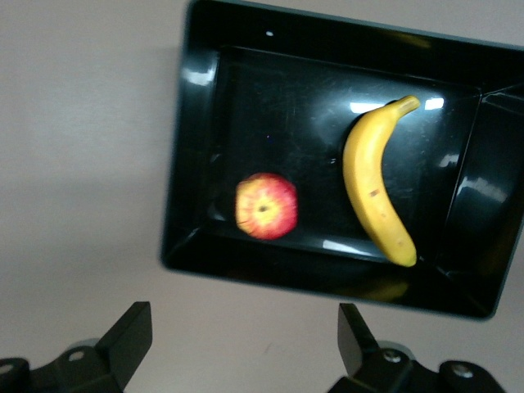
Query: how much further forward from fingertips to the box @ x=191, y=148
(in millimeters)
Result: 166mm from the fingertips.
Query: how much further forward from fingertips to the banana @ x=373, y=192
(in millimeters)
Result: 175mm from the fingertips.
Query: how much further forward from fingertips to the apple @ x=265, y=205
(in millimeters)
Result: 154mm from the fingertips.
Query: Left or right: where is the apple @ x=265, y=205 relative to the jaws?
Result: Pretty sure it's right.
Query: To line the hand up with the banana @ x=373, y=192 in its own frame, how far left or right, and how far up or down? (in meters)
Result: Shift 0.125m right and 0.055m up.
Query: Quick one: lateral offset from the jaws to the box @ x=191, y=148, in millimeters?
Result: About 64mm left.
